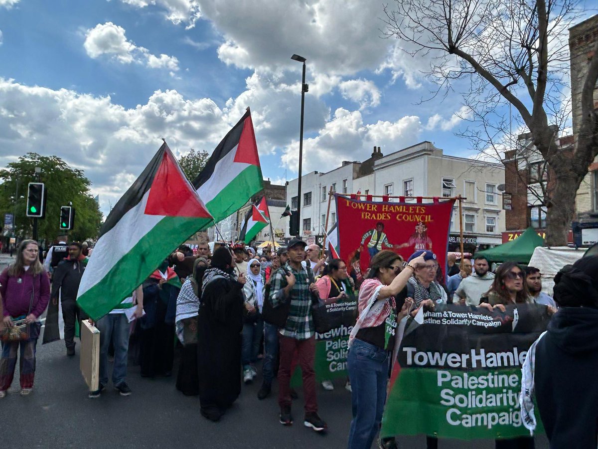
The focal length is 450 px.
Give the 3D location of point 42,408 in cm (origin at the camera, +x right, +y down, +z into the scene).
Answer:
(-284, 204, 496)

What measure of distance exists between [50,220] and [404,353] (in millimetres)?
47796

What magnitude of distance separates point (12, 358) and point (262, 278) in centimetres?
393

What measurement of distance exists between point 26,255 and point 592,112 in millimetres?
9416

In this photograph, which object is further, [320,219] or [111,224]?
[320,219]

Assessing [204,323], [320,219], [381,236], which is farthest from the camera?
[320,219]

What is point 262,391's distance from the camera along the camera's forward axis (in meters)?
5.61

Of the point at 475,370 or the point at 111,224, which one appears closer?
the point at 475,370

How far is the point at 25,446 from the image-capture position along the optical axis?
402cm

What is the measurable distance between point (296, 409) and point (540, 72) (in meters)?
8.08

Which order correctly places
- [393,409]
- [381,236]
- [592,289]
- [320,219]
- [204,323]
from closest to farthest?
[592,289] < [393,409] < [204,323] < [381,236] < [320,219]

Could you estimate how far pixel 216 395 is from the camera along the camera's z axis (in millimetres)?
4965

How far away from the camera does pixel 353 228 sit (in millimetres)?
8398

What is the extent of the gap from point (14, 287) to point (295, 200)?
37371mm

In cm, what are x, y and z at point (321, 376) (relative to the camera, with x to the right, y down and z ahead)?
(28, 193, 566)

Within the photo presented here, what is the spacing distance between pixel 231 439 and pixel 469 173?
106 ft

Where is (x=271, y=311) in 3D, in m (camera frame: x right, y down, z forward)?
(-0.31, 0.99, 5.07)

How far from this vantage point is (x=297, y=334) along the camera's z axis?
4801 millimetres

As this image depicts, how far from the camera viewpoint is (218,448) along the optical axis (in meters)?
4.10

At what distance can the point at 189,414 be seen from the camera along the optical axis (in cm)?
496

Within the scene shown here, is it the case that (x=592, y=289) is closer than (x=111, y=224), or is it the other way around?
(x=592, y=289)

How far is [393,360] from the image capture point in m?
3.91

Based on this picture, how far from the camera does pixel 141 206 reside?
5.20 metres
